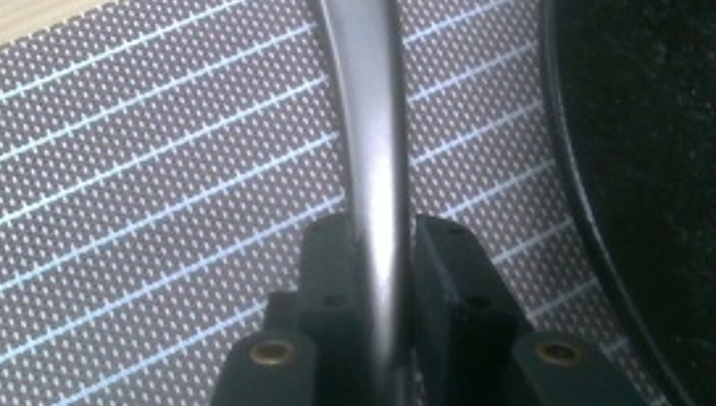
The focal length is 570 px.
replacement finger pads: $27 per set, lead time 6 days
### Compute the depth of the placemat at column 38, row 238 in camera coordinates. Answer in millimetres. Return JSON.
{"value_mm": 109}

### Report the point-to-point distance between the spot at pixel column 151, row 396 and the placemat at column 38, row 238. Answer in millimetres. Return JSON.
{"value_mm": 39}

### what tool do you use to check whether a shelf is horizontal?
a spirit level

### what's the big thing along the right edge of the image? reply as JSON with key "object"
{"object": "black round-edged item, possibly a pan or plate"}

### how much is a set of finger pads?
$27 per set

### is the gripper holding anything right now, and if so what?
Yes, it has a smooth, slightly curved silver metal handle between its fingers.

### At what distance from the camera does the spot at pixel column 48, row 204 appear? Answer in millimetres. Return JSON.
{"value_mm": 111}

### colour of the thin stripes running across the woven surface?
pale blue-white

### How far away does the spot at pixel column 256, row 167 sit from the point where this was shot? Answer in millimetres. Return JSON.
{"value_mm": 117}

